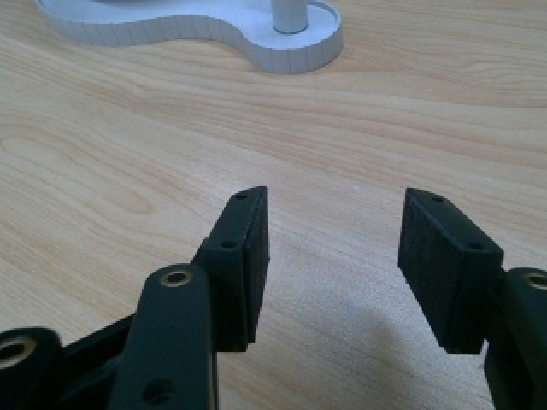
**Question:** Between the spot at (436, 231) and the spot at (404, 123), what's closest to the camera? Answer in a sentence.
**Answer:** Of the spot at (436, 231) and the spot at (404, 123), the lower depth value goes to the spot at (436, 231).

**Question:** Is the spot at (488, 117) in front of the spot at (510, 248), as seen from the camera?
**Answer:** no

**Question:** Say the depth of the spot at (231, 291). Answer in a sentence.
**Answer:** The z-distance from the camera to the spot at (231, 291) is 7.5 centimetres.

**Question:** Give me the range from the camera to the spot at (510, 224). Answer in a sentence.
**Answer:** The estimated depth of the spot at (510, 224) from the camera is 13.4 centimetres.

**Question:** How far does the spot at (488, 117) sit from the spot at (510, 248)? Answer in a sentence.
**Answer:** The straight-line distance between the spot at (510, 248) and the spot at (488, 117) is 7.4 centimetres.

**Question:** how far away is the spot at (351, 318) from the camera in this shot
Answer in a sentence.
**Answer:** The spot at (351, 318) has a depth from the camera of 12.2 centimetres.

